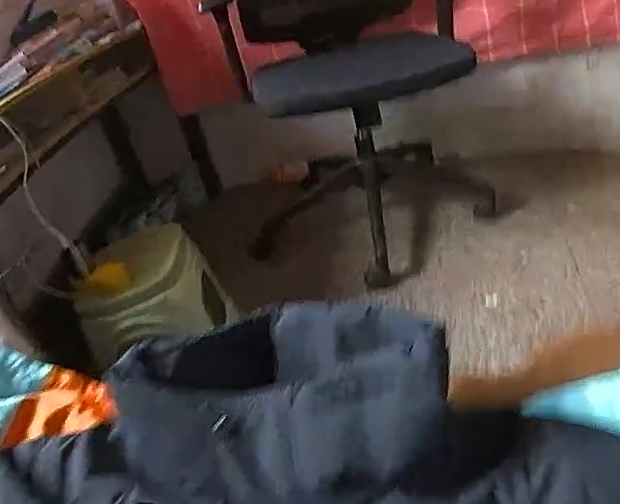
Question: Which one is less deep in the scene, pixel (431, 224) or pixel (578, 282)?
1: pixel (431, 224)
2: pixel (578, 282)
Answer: 2: pixel (578, 282)

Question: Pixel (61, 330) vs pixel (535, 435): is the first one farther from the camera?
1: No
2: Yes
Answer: 2: Yes

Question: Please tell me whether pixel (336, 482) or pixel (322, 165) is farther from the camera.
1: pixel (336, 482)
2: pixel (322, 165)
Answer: 2: pixel (322, 165)

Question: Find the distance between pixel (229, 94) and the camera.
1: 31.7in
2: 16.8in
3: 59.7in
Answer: 3: 59.7in

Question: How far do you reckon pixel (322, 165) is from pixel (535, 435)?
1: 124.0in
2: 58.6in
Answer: 2: 58.6in

